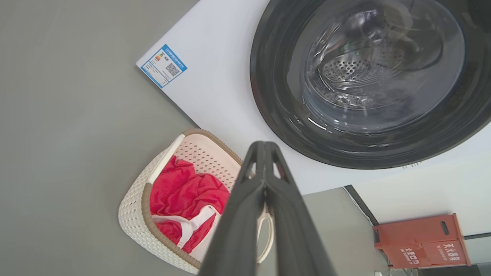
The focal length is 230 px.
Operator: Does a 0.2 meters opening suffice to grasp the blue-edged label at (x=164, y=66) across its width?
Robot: yes
